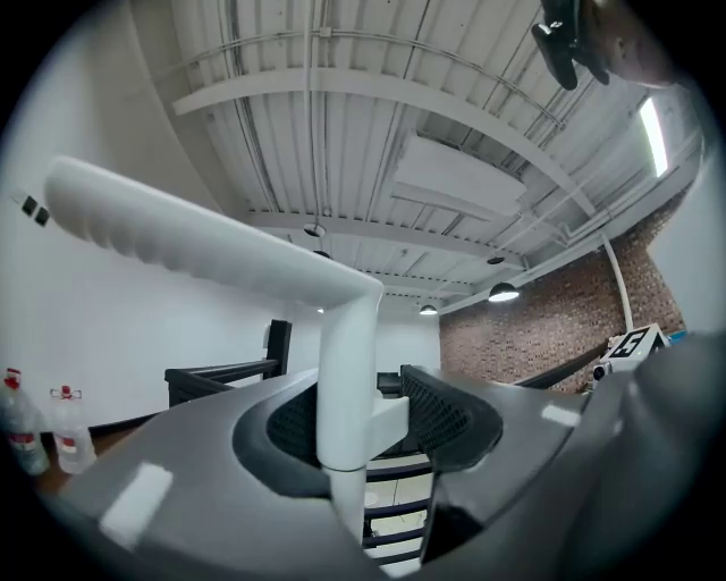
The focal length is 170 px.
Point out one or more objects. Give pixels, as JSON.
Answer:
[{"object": "shaft", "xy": [347, 373]}]

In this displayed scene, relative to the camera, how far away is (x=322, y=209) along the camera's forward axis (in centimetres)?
241.9

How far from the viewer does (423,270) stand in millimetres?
4190

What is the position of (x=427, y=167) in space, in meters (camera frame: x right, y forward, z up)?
(0.589, 1.363, 1.096)

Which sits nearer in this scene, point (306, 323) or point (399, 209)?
point (399, 209)

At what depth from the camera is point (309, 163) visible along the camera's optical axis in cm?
171.5

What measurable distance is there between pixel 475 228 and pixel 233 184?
12.577ft

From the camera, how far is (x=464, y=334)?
16.166 feet

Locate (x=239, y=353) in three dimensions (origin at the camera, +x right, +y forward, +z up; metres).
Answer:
(-2.286, 2.649, -1.270)

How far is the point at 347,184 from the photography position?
199.9 cm

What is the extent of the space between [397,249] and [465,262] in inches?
68.22

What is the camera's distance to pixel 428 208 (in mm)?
2277

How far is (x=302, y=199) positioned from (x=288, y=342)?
6.314ft

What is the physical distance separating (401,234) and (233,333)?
3.25 m

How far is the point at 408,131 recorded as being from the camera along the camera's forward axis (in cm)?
124.4

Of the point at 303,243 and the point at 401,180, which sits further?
the point at 303,243

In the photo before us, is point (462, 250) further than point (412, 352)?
No

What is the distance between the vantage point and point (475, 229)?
2.57 m
